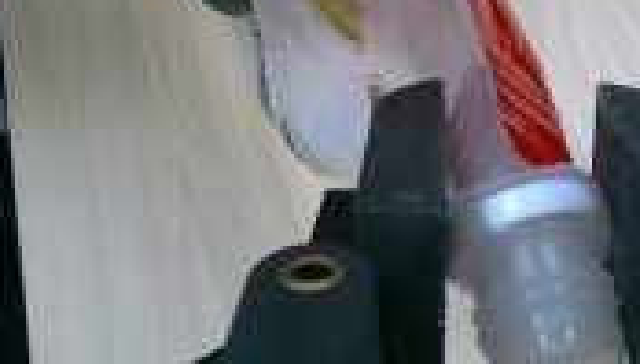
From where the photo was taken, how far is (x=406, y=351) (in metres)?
0.080

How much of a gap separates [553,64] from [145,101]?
18.6cm

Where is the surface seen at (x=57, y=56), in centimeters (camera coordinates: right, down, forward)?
(-12.0, -5.9, 39.2)

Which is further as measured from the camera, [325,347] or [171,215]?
[171,215]

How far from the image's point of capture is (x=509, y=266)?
8.8cm

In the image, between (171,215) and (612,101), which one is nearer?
(612,101)

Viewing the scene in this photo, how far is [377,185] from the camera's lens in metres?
0.080

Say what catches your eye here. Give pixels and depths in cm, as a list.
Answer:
- white spout (527, 273): 8.7 cm

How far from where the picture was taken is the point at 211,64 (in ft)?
1.243

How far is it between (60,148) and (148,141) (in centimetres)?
3.8

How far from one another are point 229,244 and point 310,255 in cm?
26.1

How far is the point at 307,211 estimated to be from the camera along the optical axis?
0.336 meters

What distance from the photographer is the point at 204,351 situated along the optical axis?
0.315 metres

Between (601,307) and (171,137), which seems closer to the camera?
(601,307)

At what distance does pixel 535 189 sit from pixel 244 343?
4.1 cm

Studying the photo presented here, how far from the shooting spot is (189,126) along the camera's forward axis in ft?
1.192

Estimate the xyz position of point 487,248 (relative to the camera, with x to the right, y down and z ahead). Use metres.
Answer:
(0.019, 0.007, 0.089)

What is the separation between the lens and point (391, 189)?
8.0cm
